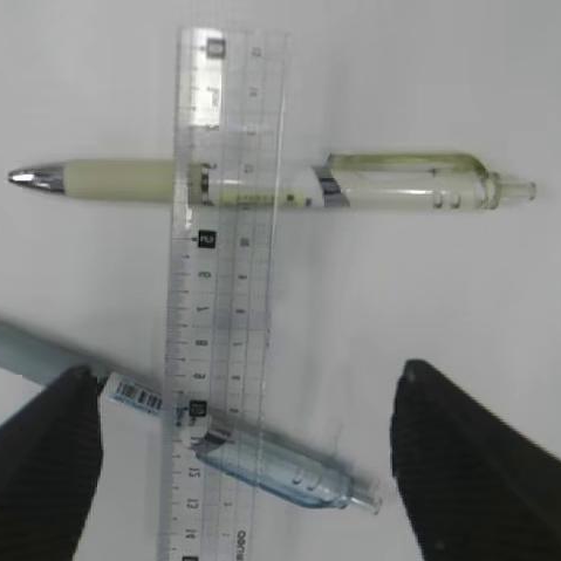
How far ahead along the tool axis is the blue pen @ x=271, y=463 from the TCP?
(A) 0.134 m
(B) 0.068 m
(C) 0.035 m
(C)
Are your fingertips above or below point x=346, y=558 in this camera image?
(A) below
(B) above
(B)
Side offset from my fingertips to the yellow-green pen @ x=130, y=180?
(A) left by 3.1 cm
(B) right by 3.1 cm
(A)
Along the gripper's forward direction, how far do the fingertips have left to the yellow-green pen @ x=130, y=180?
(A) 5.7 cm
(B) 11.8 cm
(A)
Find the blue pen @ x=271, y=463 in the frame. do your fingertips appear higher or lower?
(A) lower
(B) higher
(B)
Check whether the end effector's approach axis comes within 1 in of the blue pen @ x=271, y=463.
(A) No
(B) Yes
(A)
